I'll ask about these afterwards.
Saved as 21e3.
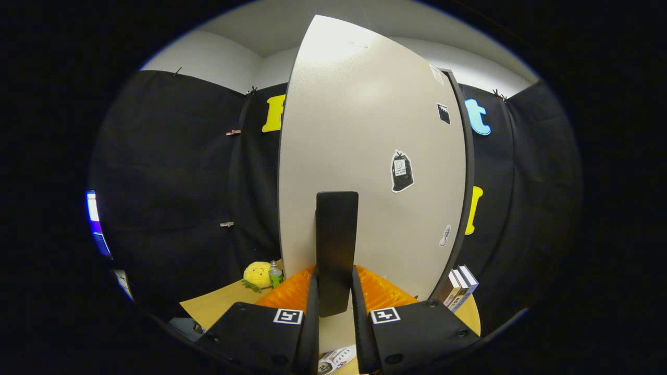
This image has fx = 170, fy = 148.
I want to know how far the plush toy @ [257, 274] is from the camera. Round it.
Somewhere near 63 centimeters.
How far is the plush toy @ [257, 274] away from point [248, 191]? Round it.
That's roughly 61 centimeters.
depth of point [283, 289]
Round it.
That's 10 centimeters.
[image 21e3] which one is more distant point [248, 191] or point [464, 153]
Farther: point [248, 191]
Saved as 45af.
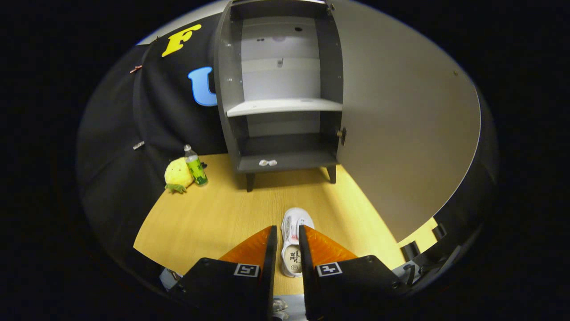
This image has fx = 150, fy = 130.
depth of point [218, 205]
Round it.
I'd say 49 centimeters.
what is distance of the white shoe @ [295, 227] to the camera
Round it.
34 centimeters from the camera.
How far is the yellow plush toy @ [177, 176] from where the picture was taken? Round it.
The depth is 51 centimeters.
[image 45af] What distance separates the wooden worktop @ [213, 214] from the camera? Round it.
About 45 centimeters.
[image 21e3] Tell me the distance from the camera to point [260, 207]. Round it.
Around 98 centimeters.
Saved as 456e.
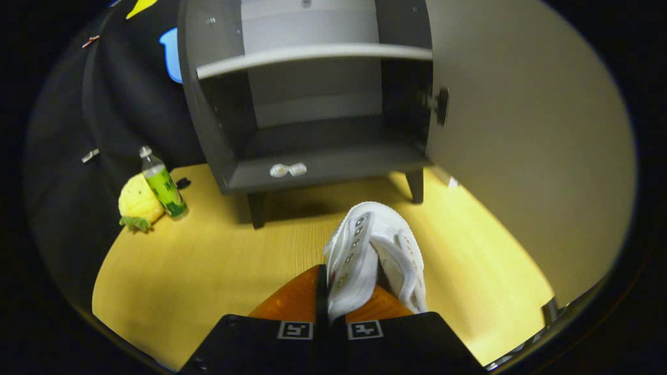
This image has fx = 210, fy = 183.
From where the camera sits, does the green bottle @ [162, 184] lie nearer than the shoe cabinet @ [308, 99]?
Yes.
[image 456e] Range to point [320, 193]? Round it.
Around 49 centimeters.
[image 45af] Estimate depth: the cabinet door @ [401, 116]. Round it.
The cabinet door @ [401, 116] sits about 18 centimeters away.
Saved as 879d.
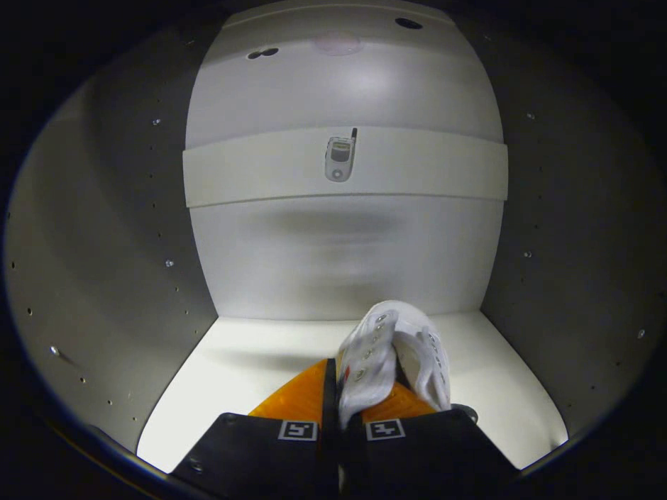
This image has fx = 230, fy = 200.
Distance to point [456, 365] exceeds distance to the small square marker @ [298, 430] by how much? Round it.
About 11 centimeters.
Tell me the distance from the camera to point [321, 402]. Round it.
Approximately 8 centimeters.
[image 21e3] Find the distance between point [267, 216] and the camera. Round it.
About 97 centimeters from the camera.
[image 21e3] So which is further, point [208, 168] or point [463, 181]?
My answer is point [208, 168].
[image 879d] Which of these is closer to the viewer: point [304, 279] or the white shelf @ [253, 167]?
The white shelf @ [253, 167], I think.
